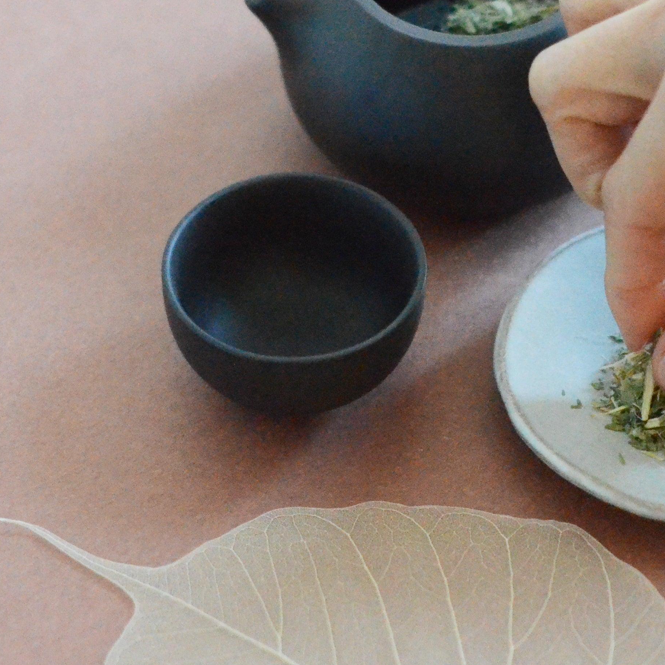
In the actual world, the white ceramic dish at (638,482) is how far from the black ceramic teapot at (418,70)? around 12.5 cm
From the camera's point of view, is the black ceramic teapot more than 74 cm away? no
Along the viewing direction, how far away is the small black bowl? around 50.4 cm
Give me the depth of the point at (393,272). around 49.5 cm
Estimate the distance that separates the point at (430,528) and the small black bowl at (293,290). around 8.4 cm
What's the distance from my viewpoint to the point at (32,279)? around 51.4 cm
